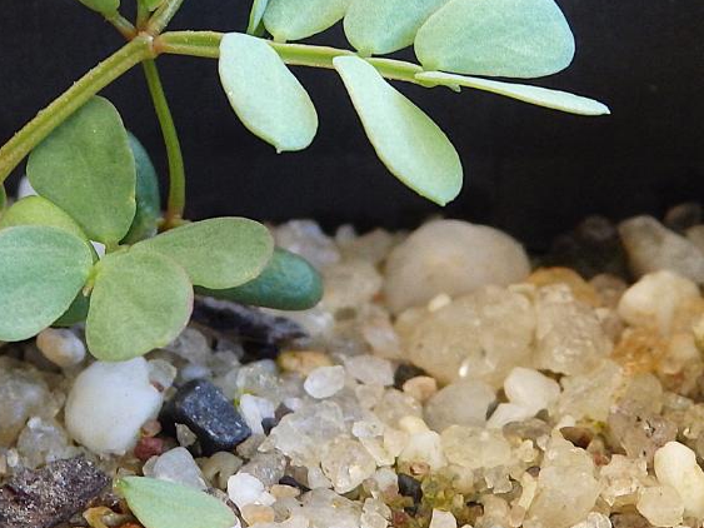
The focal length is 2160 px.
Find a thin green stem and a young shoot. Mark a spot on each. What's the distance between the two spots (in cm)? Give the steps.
Thin green stem: at (286, 53), depth: about 10.4 cm
Young shoot: at (63, 150), depth: about 10.9 cm
Offset in the image plane: about 1.2 cm
Depth offset = 10.9 - 10.4 = 0.5 cm
Total distance = sqrt(offset in the image plane^2 + depth offset^2) = sqrt(1.2^2 + 0.5^2) = 1.3 cm
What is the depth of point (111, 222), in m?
0.11
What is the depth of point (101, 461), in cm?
11.2
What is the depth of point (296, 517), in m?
0.11
